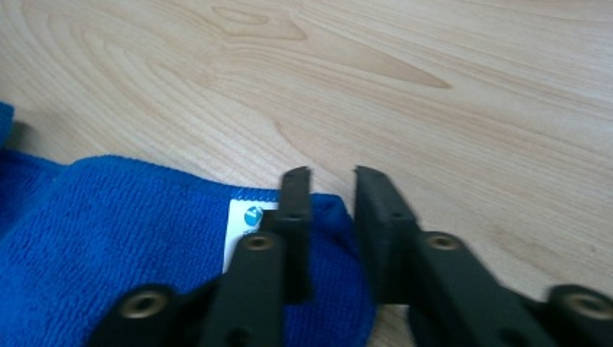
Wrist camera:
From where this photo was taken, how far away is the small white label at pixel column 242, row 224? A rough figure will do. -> Depth: 9 cm.
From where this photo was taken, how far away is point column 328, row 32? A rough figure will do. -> Depth: 16 cm.
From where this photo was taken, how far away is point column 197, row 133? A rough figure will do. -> Depth: 14 cm.
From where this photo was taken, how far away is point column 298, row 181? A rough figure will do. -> Depth: 9 cm.
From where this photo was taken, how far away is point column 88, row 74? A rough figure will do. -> Depth: 16 cm.
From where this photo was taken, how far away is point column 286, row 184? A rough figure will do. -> Depth: 9 cm.
